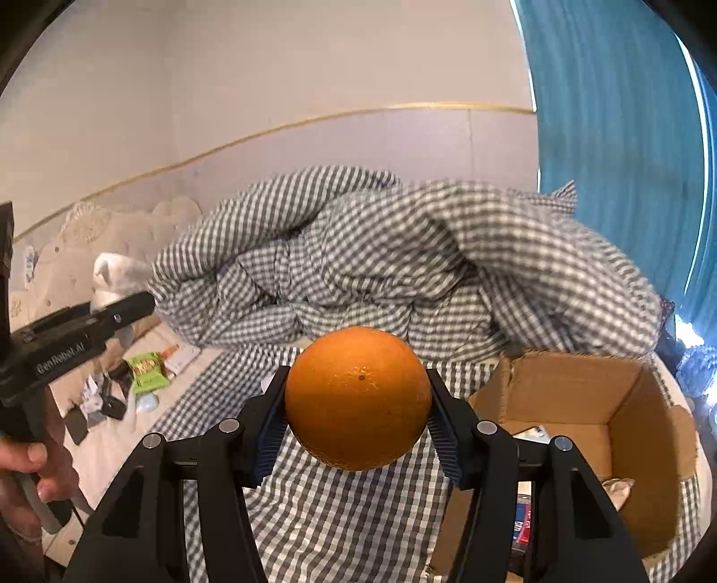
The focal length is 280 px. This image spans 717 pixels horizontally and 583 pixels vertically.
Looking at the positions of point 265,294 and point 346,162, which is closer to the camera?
point 265,294

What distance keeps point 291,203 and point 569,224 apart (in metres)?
0.55

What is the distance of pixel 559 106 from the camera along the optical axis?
817 millimetres

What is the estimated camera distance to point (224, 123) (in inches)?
48.66

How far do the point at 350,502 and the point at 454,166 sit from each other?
51.10 inches

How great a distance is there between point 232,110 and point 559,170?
178.5 centimetres

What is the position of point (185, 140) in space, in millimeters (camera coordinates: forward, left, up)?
(1327, 1138, 1052)

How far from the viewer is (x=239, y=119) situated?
121.4cm

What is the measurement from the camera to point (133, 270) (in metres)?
0.15

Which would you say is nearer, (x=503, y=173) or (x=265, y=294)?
(x=265, y=294)

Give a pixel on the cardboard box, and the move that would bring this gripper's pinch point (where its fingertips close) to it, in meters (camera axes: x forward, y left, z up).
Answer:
[583,404], offset (0.174, -0.349, -0.124)

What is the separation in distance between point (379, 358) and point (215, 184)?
1.81 m

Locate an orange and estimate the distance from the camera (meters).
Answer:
(359, 397), 0.085 meters

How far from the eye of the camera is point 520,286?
0.39m

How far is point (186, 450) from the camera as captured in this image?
0.204ft

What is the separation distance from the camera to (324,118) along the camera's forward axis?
114.1 cm

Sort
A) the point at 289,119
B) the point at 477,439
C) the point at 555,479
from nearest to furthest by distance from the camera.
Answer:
the point at 555,479 → the point at 477,439 → the point at 289,119

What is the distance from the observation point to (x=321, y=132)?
118.4cm

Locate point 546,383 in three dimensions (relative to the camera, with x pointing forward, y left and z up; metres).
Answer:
(0.319, -0.271, -0.119)
